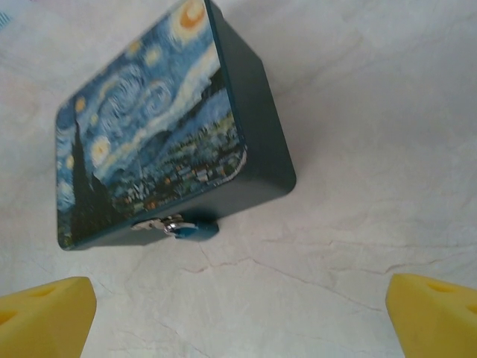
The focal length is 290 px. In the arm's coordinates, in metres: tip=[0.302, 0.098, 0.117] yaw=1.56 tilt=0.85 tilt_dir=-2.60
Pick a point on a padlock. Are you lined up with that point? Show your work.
Padlock: at (195, 229)
Spot straight below the gripper: (328, 269)
Gap right in the picture: about -0.086 m
Gap up in the picture: about 0.028 m
Picture right, in the arm's axes = (cos(yaw), sin(yaw)) = (cos(1.56), sin(1.56)) = (0.011, 1.000)
Picture up, in the arm's axes = (-sin(yaw), cos(yaw)) = (-1.000, 0.011)
Move = gap right * picture right + gap up * picture up = -0.086 * (0.011, 1.000) + 0.028 * (-1.000, 0.011) = (-0.029, -0.086) m
New position = tip + move = (0.302, 0.098) + (-0.029, -0.086) = (0.273, 0.012) m
Distance to move = sqrt((-0.029)^2 + (-0.086)^2) = 0.091 m
Lined up (within 0.02 m)? 0.091 >= 0.02, so no
